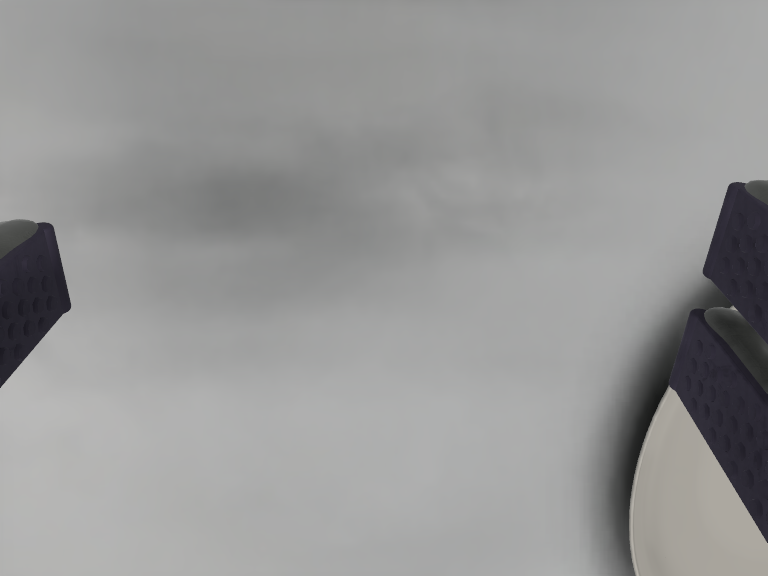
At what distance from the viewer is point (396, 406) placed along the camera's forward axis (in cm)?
25.4

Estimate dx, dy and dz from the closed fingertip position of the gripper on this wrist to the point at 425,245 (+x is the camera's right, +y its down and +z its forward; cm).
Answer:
(1.6, -1.3, 11.3)

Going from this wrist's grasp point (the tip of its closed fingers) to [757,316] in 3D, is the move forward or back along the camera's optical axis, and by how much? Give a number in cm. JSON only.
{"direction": "back", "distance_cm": 2.2}

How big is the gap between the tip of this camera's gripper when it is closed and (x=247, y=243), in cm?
10.4

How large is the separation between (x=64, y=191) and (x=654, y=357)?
0.765 feet

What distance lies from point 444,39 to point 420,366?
116mm

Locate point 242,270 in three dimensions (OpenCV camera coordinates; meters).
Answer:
(-0.047, -0.006, 0.225)

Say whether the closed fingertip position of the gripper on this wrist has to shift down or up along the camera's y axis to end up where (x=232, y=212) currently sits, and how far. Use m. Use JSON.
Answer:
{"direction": "up", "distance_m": 0.022}

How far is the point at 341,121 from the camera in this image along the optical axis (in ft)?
0.737

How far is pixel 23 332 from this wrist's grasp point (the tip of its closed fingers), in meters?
0.064

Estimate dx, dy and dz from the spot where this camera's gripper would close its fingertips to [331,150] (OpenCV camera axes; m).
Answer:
(-0.017, -0.043, 0.095)

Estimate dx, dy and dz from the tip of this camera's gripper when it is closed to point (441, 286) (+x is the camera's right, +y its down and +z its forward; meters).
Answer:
(0.022, 0.002, 0.119)

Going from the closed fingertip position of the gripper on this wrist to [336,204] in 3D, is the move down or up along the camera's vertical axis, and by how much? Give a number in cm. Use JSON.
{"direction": "up", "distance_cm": 2.6}

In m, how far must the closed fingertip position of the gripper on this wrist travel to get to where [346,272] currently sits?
0.107

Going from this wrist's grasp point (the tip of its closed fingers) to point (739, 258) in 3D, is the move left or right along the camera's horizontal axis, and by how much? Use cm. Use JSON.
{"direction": "right", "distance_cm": 6.1}

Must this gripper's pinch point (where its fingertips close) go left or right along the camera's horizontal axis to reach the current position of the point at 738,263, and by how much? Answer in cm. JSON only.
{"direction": "right", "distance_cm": 6.0}

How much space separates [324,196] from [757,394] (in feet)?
0.496

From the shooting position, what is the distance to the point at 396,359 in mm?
250

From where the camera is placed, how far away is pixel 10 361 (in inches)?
4.48

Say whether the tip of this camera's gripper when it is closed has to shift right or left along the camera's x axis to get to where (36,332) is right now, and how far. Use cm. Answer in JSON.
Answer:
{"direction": "left", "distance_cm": 6.1}
